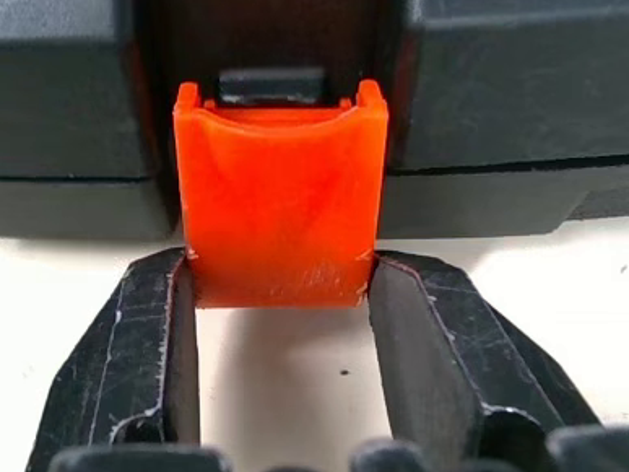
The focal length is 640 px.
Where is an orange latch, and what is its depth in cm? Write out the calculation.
Pixel: (278, 183)
Edges: (181, 194), (380, 192)
Apparent size = sqrt((380 - 181)^2 + (194 - 192)^2) = 199 px
Actual size ≈ 2.7 cm
Distance = focal length * actual size / apparent size = 640 * 2.7 / 199 = 8.7 cm
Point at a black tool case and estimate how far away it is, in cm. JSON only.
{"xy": [556, 21], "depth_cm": 7.3}
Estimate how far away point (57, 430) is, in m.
0.063
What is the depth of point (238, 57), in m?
0.086
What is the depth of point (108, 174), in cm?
9.4
